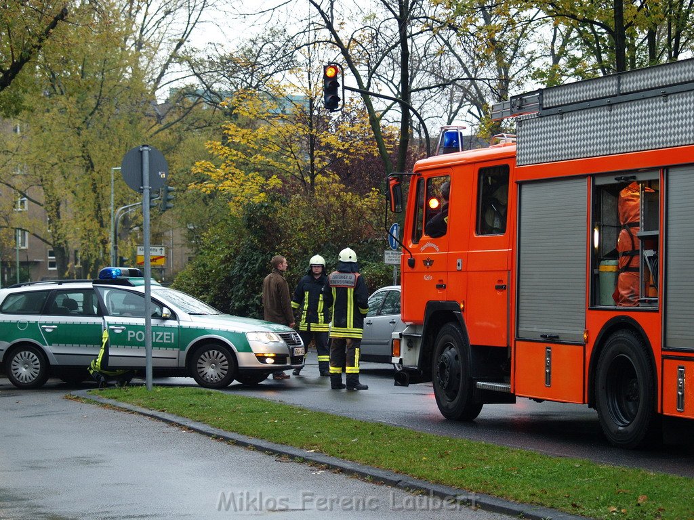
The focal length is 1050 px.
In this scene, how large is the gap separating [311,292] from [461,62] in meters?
11.4

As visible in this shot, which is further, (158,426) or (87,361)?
(87,361)

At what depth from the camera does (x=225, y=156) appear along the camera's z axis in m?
37.9

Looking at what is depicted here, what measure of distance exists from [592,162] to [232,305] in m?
21.0

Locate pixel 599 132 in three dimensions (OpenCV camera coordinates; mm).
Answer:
(2271, -1149, 9445)

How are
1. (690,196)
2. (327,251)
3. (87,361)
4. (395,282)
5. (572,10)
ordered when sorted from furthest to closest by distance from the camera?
1. (327,251)
2. (395,282)
3. (572,10)
4. (87,361)
5. (690,196)

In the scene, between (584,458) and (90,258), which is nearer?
(584,458)

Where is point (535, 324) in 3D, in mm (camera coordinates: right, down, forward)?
(1802, 618, 10023)

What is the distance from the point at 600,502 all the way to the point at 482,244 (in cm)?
495

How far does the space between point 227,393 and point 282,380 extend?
9.50ft

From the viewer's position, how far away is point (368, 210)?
29.1 meters

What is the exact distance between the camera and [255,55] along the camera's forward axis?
23641 mm

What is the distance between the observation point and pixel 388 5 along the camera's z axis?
934 inches

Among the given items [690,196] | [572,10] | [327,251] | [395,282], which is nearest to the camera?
[690,196]

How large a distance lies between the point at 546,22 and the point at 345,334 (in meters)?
9.68

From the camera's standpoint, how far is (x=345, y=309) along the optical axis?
15.0m

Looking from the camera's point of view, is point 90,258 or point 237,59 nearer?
point 237,59

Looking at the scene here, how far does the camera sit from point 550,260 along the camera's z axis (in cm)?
991

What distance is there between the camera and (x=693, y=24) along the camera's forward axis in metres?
20.4

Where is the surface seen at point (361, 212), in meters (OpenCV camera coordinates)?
(0.40, -1.31, 28.86)

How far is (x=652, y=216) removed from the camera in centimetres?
890

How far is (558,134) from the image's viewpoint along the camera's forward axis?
995 cm

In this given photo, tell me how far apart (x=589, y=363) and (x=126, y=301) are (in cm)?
841
